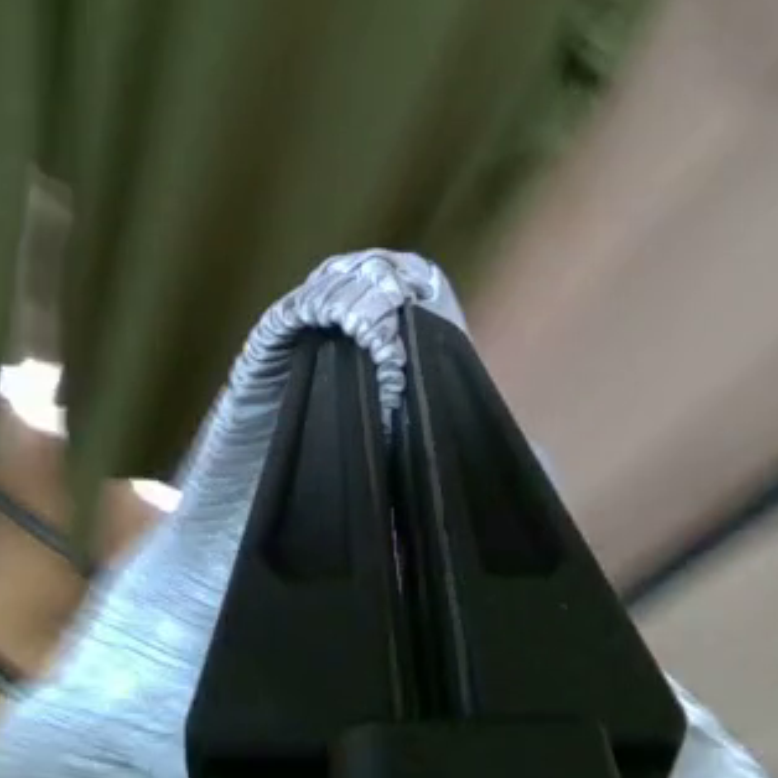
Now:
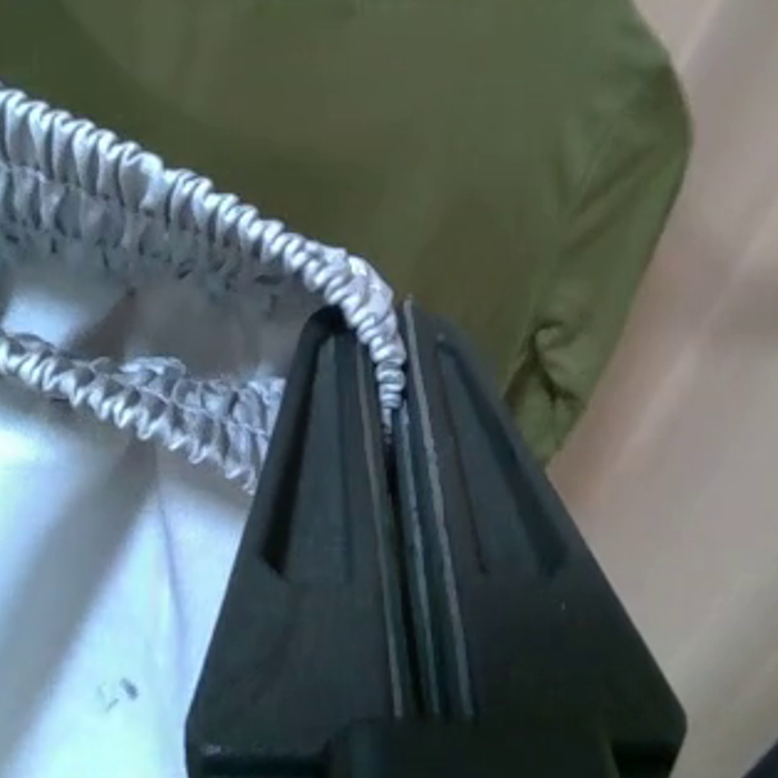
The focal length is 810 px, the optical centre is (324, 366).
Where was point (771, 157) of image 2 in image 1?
out of view
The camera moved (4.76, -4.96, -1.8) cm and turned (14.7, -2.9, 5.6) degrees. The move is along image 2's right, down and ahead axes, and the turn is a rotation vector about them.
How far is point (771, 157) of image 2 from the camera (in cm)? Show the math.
Same point in image 1: out of view, so can't triangulate
Depth ≈ 54.8 cm
